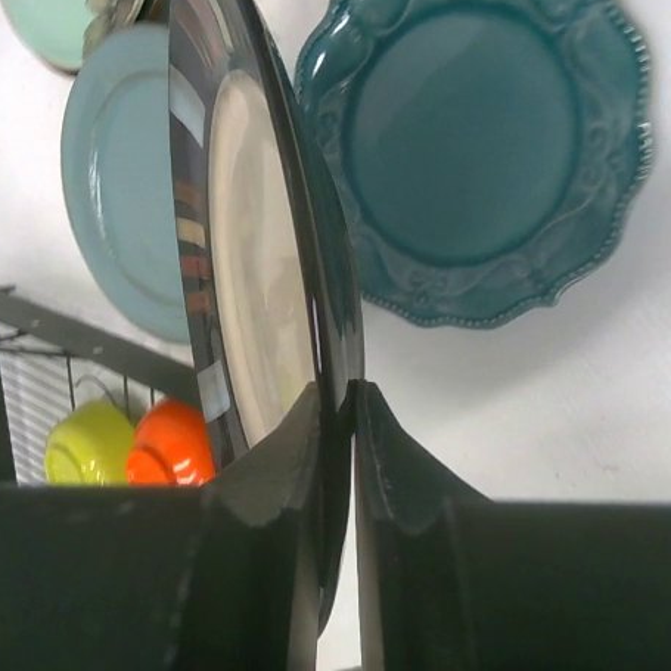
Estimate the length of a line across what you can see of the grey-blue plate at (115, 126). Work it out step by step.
Physical size ≈ 20.6 cm
Edge pixels: (110, 37), (129, 318)
Size in pixels = √((129 − 110)² + (318 − 37)²) = 282 px
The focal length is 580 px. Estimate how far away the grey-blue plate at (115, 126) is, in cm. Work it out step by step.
Depth = focal length × physical size ÷ size in pixels = 580 × 20.6 ÷ 282 = 42.4 cm
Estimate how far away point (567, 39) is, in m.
0.265
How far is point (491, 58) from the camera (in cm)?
29.1
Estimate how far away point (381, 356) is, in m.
0.383
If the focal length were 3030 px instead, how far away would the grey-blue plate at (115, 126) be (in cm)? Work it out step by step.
Depth = focal length × physical size ÷ size in pixels = 3030 × 20.6 ÷ 282 = 221.3 cm
